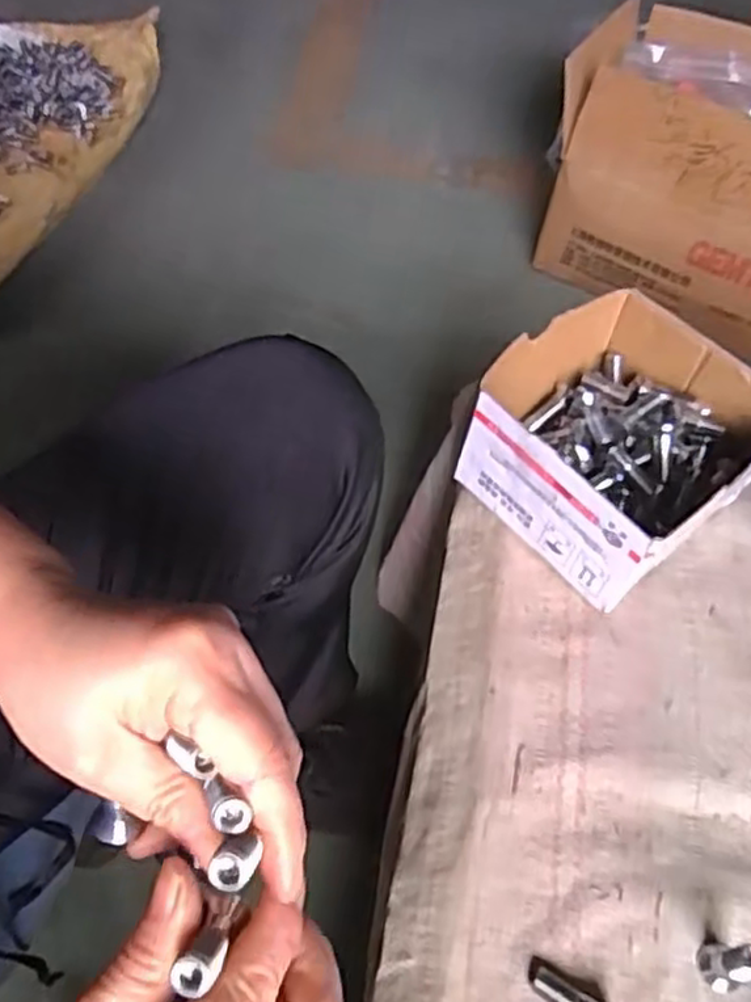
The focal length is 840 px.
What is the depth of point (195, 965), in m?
0.230
